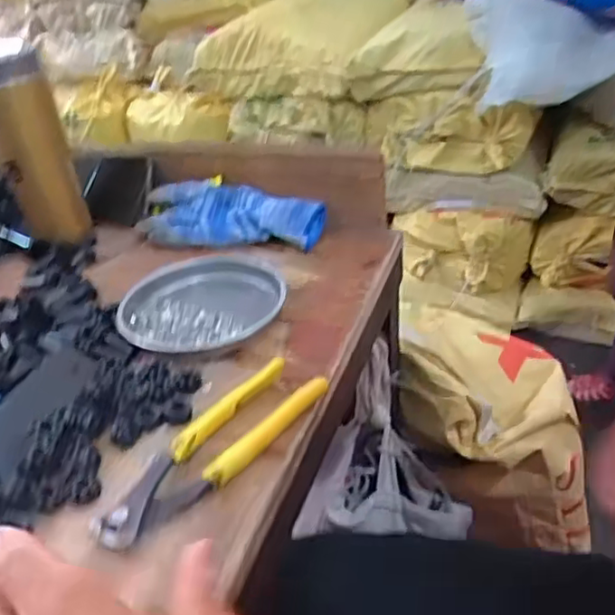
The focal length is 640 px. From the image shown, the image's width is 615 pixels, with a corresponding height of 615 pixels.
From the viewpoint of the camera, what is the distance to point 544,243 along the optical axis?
1.745 meters

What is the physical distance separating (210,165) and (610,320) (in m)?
1.432

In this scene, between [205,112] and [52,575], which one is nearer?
[52,575]

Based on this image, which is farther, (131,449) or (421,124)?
(421,124)

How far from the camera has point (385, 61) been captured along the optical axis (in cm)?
169.5

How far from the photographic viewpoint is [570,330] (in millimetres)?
1776

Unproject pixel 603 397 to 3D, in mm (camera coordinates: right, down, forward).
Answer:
(729, 221, 1583)

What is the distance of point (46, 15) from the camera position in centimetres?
190.8

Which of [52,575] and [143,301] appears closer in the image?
[52,575]

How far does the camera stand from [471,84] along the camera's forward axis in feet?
5.093

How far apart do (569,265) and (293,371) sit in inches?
57.61

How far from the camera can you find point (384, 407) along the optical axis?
699 mm

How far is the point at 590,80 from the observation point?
1.542 m

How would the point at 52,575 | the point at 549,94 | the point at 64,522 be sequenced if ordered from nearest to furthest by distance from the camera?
1. the point at 52,575
2. the point at 64,522
3. the point at 549,94

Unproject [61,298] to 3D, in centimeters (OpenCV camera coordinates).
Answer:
(-20.8, -0.7, 54.2)

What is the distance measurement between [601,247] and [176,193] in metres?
1.402

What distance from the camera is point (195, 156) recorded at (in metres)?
0.671

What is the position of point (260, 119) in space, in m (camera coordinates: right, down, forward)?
(-0.129, -0.508, 1.741)

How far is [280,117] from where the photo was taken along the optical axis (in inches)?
68.73

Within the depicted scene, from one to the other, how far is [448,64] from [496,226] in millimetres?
459

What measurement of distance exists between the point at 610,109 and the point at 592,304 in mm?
554

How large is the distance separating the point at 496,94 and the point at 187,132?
892 mm

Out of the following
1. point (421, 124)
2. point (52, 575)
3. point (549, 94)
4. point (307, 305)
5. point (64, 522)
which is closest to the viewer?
point (52, 575)
